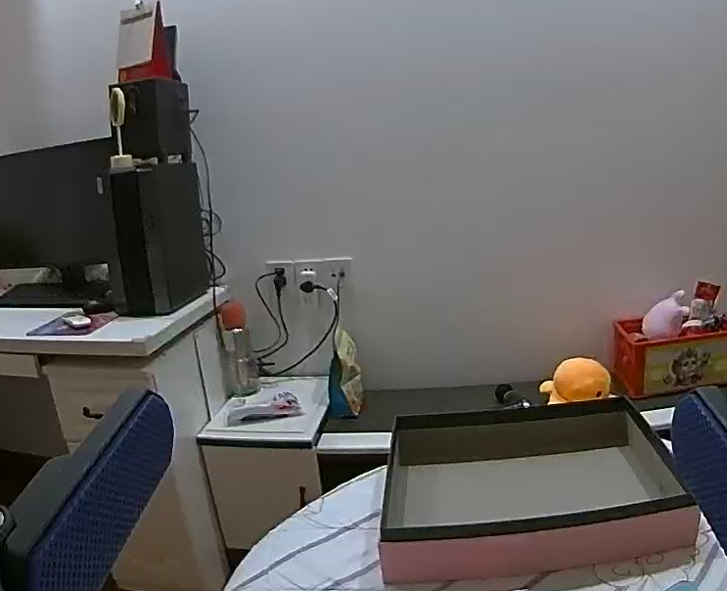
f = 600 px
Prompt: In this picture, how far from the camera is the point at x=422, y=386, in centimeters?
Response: It's roughly 171.9 cm from the lens.

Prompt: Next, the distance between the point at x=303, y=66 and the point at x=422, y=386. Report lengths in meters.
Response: About 0.967 m apart.

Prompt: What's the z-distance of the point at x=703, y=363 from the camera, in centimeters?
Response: Looks like 138.5 cm.

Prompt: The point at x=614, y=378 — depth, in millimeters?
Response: It's 1575 mm away.

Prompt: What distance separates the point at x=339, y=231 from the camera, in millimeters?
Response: 1658 mm, roughly.

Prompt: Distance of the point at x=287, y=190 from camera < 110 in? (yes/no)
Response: Yes

